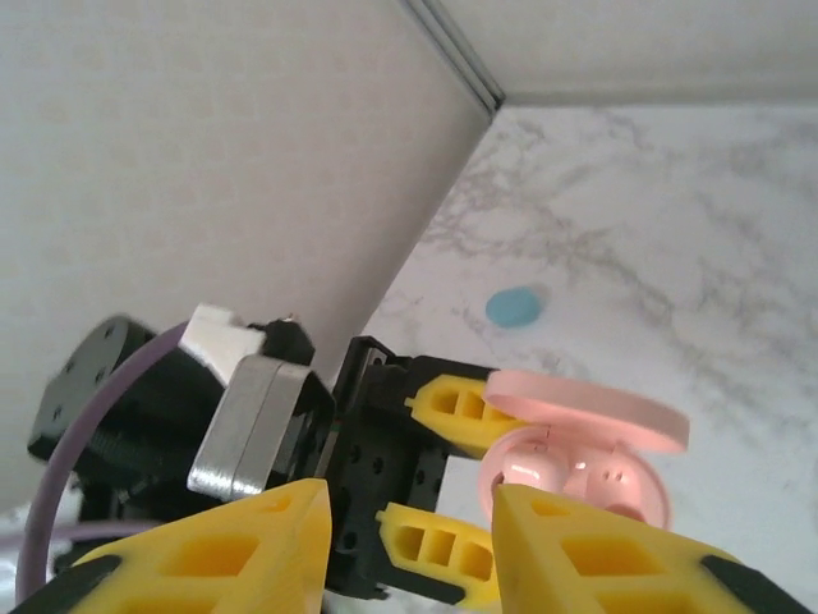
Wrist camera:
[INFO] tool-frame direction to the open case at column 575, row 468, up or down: down
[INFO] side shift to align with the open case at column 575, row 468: right 52 millimetres
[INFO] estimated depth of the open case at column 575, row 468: 159 millimetres
